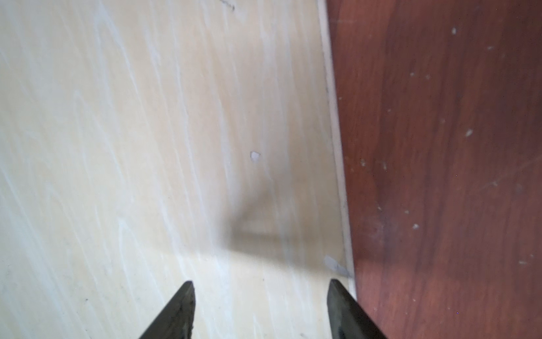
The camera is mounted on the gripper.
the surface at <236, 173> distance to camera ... 10.4cm
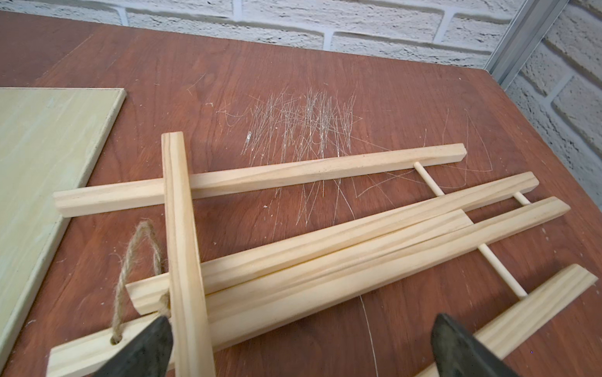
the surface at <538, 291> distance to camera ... 17.8cm
